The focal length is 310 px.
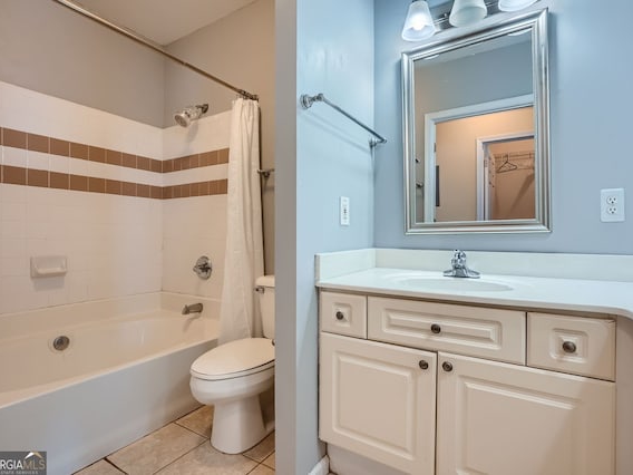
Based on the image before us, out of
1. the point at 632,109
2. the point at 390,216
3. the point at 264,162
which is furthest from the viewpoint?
the point at 264,162

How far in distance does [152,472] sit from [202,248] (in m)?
1.32

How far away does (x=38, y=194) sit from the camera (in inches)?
74.8

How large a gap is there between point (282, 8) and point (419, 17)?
702 mm

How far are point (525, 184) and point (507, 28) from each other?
0.70 meters

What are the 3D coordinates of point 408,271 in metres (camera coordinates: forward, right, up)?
(1.51, 0.46, -0.17)

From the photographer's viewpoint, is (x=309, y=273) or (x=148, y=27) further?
(x=148, y=27)

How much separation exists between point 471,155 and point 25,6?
2621 millimetres

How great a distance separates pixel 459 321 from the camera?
0.97 meters

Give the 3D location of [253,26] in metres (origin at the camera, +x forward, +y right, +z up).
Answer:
(2.06, -0.41, 1.39)

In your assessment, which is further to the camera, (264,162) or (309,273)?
(264,162)

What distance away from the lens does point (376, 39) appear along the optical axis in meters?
1.69

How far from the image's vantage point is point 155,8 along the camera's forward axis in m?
2.09

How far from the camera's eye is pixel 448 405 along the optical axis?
3.21 ft

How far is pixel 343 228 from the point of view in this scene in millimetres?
1422

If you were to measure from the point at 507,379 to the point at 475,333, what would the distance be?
0.49 ft

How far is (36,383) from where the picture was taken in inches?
67.7

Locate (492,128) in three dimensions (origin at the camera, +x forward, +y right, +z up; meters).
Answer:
(1.40, 0.82, 0.51)

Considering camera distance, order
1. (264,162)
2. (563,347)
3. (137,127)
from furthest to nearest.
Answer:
(137,127) → (264,162) → (563,347)

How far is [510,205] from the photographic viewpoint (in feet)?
4.42

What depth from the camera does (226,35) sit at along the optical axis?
2.19 m

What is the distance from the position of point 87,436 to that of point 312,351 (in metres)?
1.06

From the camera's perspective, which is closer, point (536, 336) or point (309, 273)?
point (536, 336)
